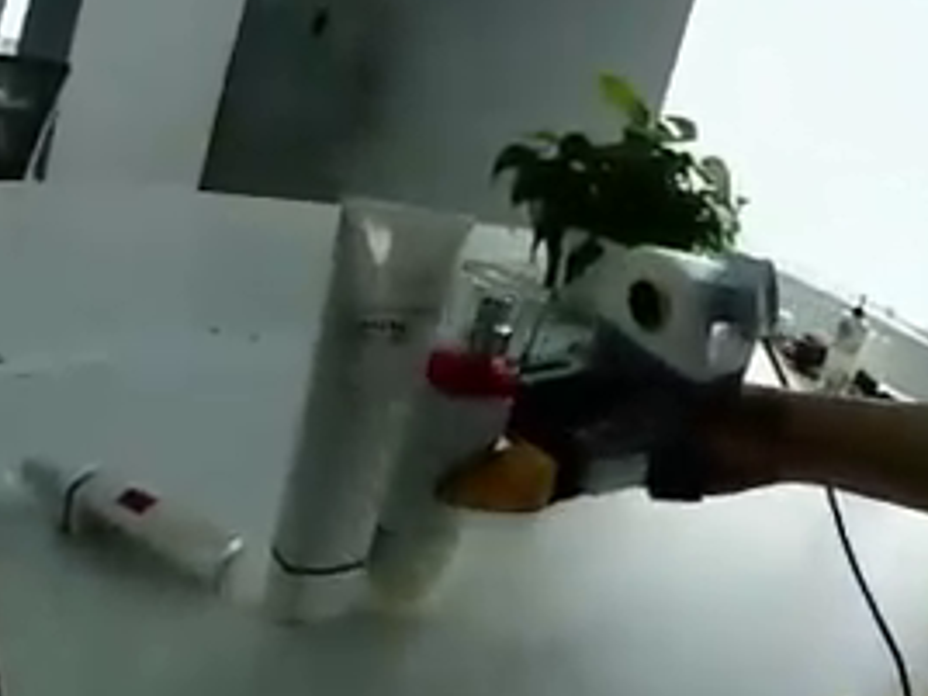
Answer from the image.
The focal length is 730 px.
Q: Can I get the width of the white tube at pixel (x=399, y=254)?
A: about 1.5 inches
